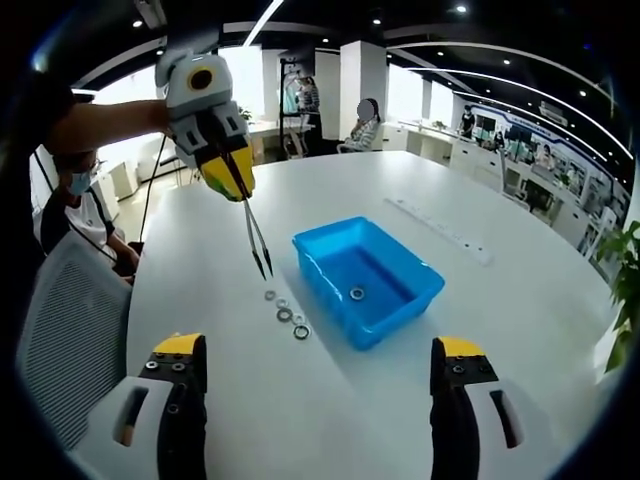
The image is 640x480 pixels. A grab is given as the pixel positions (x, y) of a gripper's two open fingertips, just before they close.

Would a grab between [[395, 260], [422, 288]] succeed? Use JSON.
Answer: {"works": false, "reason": "too_narrow"}

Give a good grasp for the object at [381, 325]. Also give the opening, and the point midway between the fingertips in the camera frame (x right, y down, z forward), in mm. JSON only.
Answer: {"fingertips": [[399, 298], [429, 331]], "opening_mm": 54, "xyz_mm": [103, 79, 210]}

